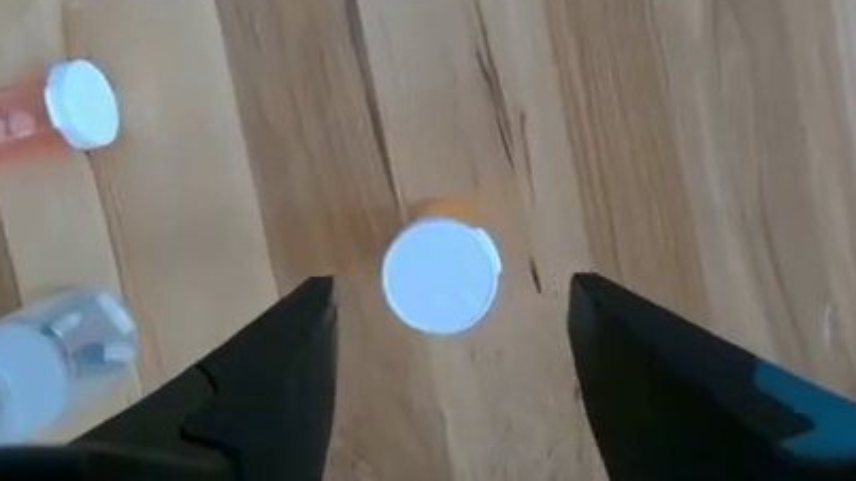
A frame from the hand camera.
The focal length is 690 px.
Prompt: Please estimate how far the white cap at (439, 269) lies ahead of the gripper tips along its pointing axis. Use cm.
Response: 4.3 cm

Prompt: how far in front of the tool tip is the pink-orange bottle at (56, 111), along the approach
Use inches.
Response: 3.8 in

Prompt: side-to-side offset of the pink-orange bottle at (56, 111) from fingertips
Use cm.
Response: left by 11.0 cm

